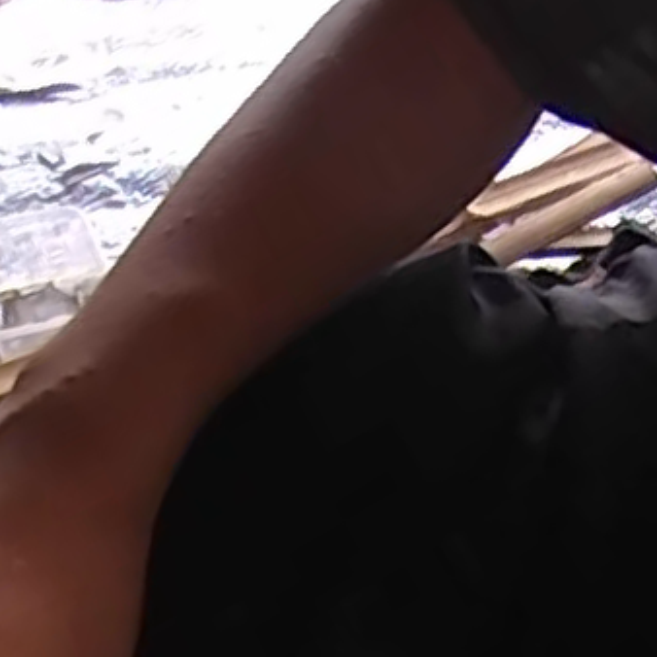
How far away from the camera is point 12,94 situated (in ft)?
3.032

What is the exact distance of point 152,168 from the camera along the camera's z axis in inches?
33.04

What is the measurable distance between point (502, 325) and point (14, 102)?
614mm

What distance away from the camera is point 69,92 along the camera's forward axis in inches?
36.21

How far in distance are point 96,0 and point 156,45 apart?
0.340ft

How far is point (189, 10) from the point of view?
1017 mm

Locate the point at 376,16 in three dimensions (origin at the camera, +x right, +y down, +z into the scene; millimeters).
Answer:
(16, -105, 400)

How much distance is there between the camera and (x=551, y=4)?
365 millimetres

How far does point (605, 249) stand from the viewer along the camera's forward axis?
73.0 cm

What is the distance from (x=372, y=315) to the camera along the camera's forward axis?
0.400m

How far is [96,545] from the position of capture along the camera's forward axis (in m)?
0.316

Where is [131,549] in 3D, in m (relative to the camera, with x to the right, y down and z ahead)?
(-0.052, 0.058, 0.324)

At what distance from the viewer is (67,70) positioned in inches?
37.39

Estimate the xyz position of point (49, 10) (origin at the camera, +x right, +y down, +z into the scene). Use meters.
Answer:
(-0.245, -0.278, 1.025)

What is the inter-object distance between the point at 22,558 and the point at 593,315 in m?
0.216
